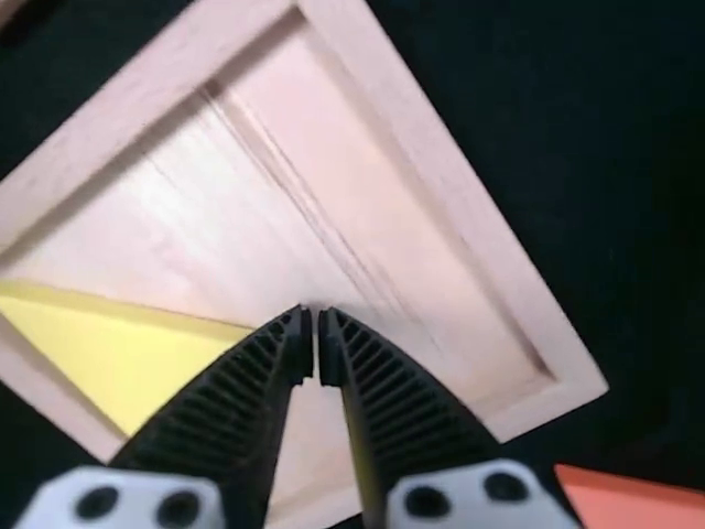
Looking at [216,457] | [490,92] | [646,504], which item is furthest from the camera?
[646,504]

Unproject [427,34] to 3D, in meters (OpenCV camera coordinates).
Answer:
(0.016, -0.044, 0.100)

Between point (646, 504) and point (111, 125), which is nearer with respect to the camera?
point (111, 125)

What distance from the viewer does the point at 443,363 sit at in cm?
13.0

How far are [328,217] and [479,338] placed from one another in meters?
0.05

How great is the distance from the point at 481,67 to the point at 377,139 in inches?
1.00

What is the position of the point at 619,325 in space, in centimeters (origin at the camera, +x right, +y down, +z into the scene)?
(6.8, 1.7, 12.6)

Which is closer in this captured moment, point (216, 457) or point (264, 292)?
point (216, 457)

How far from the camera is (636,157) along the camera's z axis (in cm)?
10.9

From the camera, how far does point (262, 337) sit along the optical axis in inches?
4.42

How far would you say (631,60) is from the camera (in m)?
0.10

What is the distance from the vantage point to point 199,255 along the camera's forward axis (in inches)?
4.63

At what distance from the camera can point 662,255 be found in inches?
4.65

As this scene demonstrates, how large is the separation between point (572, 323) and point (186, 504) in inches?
3.82

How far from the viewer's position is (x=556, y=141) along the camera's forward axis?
10.8 cm

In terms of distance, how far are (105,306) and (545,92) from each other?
0.364ft

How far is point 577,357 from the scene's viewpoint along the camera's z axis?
128 mm

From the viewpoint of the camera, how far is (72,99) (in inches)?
4.09

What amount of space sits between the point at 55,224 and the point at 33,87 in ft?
0.10

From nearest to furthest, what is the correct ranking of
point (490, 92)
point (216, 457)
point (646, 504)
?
point (216, 457), point (490, 92), point (646, 504)

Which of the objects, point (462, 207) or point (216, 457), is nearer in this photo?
point (216, 457)

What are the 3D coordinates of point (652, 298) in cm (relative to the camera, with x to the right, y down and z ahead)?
(7.5, 1.0, 12.3)
